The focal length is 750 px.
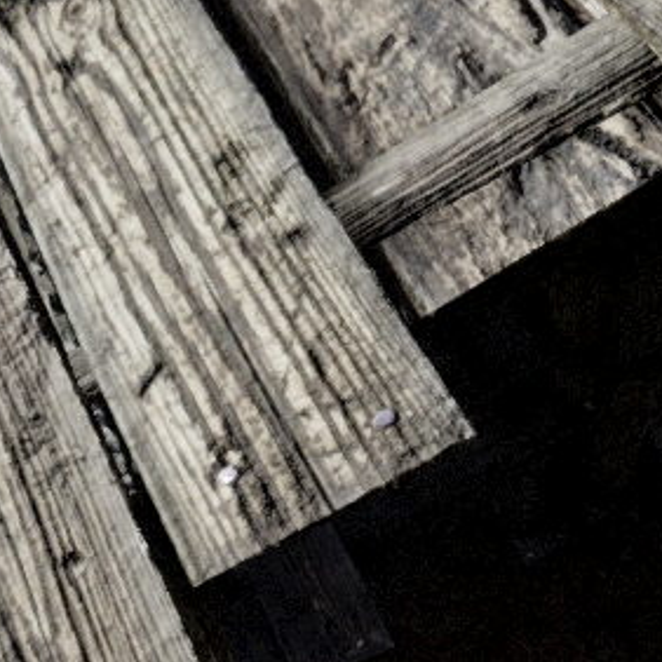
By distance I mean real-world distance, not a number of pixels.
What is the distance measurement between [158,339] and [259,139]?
372 mm

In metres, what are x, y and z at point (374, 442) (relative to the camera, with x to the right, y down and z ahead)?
(0.06, 0.15, 1.17)

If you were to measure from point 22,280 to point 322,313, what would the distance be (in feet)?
1.78

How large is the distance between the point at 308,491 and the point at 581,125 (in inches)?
27.7

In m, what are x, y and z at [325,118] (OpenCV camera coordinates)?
(-0.01, -0.37, 1.27)

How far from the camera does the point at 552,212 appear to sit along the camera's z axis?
120cm

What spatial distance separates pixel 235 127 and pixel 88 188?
0.96 feet

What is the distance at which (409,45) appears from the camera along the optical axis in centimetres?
127

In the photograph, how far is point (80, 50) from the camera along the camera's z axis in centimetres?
130

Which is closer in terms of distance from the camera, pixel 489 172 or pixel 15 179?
pixel 489 172

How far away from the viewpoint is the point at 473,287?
3.95 feet

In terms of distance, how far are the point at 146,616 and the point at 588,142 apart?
99 centimetres

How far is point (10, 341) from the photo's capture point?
1271 millimetres

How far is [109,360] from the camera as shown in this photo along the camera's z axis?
124cm

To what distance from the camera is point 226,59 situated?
125 centimetres

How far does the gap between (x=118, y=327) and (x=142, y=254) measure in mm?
128

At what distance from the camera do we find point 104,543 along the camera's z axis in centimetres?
121

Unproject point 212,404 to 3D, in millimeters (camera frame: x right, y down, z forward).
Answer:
(-192, 109, 1210)

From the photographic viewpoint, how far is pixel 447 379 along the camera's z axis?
6.23m

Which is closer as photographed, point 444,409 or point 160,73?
point 444,409

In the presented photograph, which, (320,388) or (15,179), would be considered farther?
(15,179)
